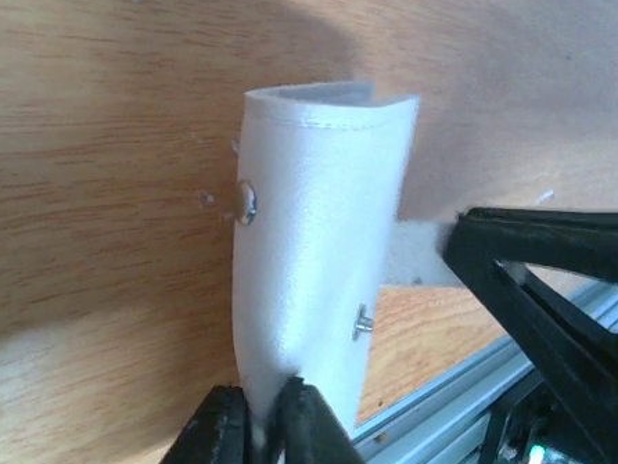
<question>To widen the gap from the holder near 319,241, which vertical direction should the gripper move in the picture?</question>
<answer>Down</answer>
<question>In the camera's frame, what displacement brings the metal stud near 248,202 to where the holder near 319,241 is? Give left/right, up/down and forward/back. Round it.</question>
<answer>Right 0.01m, down 0.01m, back 0.00m</answer>
